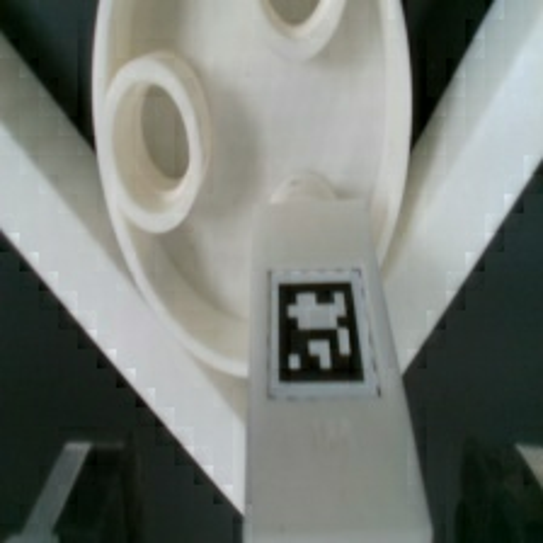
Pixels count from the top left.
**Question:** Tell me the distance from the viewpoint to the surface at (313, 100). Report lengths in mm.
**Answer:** Approximately 139 mm.

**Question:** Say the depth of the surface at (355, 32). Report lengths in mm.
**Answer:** It's about 133 mm away.

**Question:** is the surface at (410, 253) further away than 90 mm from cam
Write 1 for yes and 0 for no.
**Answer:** 1

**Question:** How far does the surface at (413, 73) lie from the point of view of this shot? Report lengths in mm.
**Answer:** Estimated at 143 mm.

